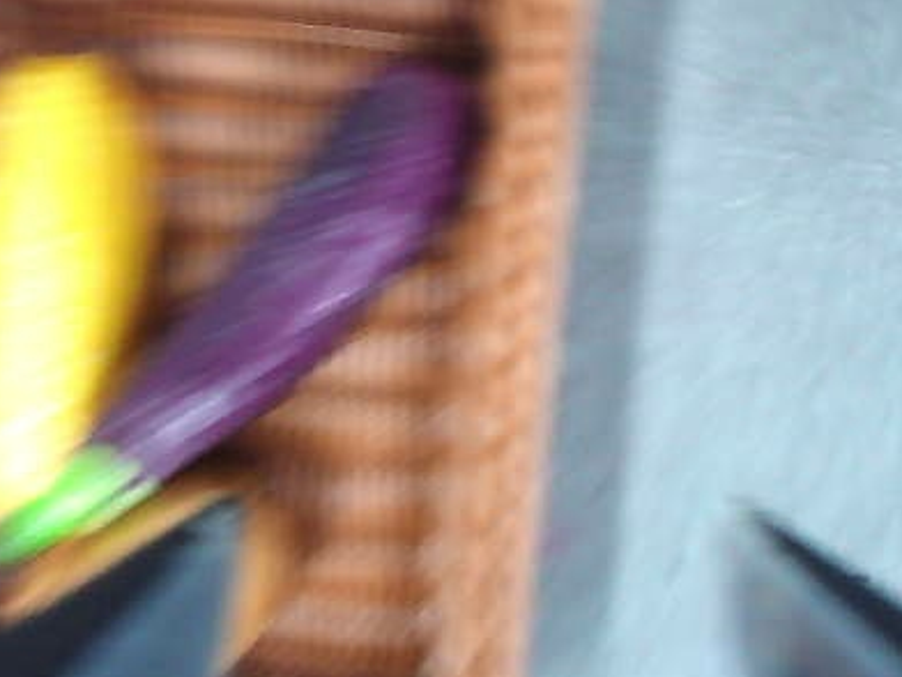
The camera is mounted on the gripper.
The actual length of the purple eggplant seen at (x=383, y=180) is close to 14.6 centimeters.
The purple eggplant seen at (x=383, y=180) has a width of 3.1 centimeters.
